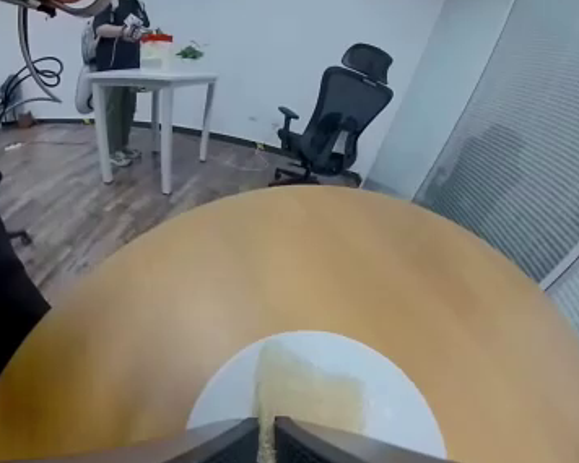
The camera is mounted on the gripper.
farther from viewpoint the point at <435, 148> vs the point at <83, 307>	The point at <435, 148>.
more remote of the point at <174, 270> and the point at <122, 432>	The point at <174, 270>.
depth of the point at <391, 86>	89 in.
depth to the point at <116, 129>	66 in.
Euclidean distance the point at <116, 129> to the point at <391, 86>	95 in.
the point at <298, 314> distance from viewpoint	7 in.
